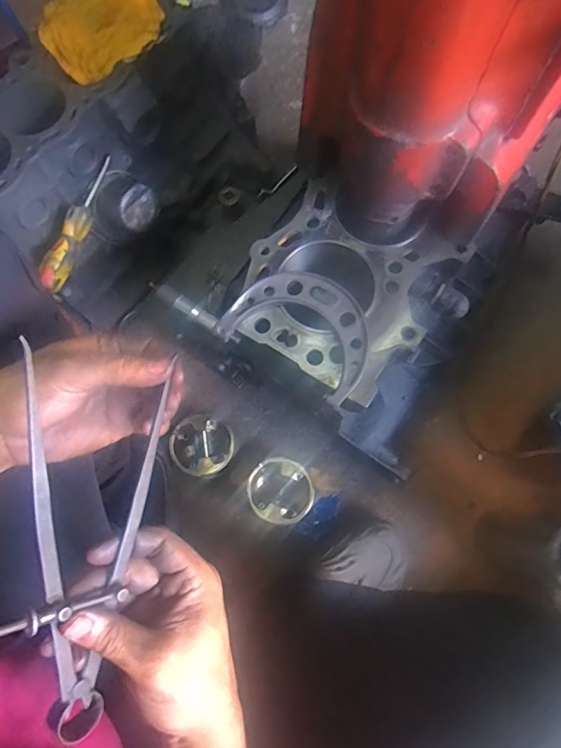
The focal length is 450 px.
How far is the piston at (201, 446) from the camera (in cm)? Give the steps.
Opposite edges: (168, 446), (234, 446)
True size across the line of sight ≈ 9.9 cm
Size in pixels = 234 - 168 = 66 px
Distance = focal length · true size / size in pixels = 450 · 9.9 / 66 = 67.5 cm
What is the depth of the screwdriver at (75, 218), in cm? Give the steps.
Opposite edges: (108, 155), (45, 290)
True size across the line of sight ≈ 19.9 cm
Size in pixels = √((108 - 45)² + (290 - 155)²) = 149 px
Distance = focal length · true size / size in pixels = 450 · 19.9 / 149 = 60.1 cm
